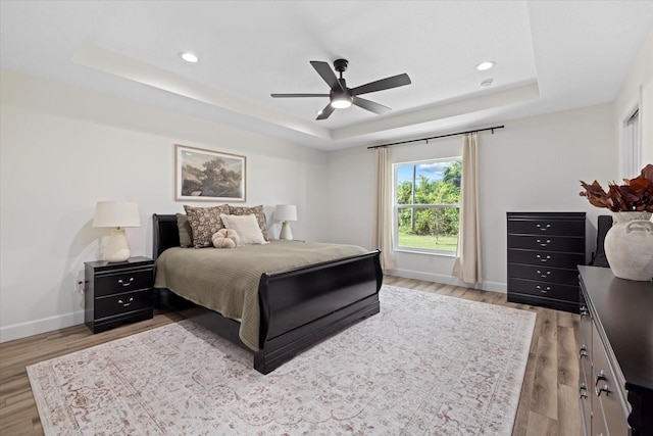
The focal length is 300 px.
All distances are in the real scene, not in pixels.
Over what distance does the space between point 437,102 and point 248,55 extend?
2.58 meters

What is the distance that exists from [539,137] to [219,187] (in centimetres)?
447

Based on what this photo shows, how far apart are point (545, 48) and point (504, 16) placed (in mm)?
426

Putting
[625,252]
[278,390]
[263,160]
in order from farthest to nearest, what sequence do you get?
[263,160]
[278,390]
[625,252]

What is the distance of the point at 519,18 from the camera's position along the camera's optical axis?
90.1 inches

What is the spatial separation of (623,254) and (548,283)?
2.50m

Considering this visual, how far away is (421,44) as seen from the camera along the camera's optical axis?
2.68m

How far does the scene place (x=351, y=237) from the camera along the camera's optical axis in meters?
6.03

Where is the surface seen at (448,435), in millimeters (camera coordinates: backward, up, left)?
(-1605, -1169, -656)

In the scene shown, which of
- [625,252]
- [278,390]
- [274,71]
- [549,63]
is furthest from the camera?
[274,71]

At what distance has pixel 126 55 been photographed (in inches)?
113

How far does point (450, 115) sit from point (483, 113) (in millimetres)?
397

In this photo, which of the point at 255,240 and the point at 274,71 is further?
the point at 255,240

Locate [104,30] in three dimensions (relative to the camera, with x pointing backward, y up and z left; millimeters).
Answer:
(-2447, 1539, 1819)

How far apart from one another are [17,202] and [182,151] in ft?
5.60

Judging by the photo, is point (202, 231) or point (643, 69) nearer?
point (643, 69)

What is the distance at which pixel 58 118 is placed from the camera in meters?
3.02

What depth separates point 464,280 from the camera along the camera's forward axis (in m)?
4.51

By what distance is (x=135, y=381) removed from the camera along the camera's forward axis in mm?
2088

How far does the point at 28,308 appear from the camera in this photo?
2.87 metres

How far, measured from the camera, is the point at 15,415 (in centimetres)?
175

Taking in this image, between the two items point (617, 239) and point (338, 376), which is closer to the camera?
point (617, 239)

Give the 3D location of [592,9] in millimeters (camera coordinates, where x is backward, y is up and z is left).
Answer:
(-1888, 1316, -1680)
